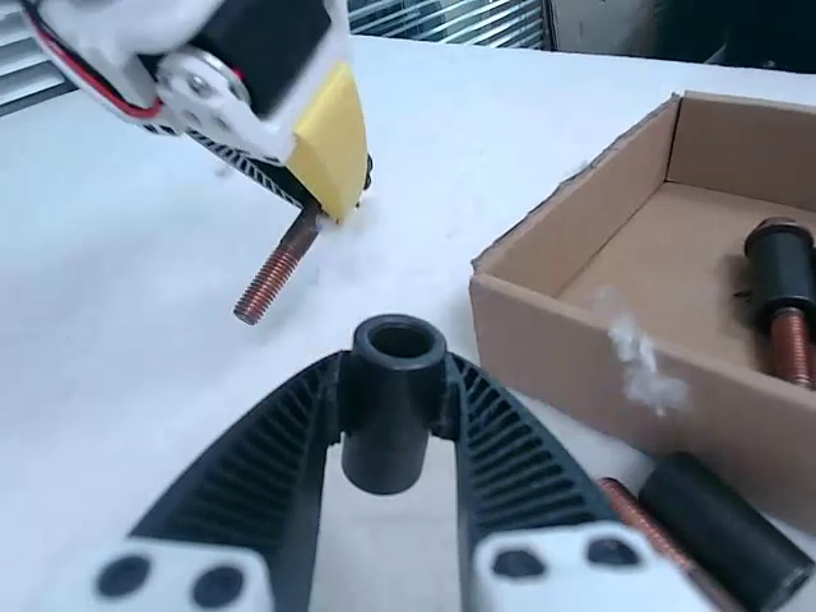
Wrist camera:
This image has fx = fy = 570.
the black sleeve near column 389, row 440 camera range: 11.9 cm
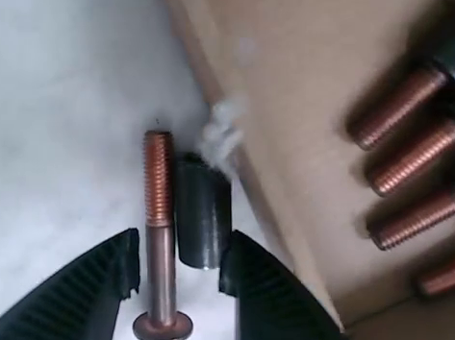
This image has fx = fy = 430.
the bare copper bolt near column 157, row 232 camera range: 13.5 cm
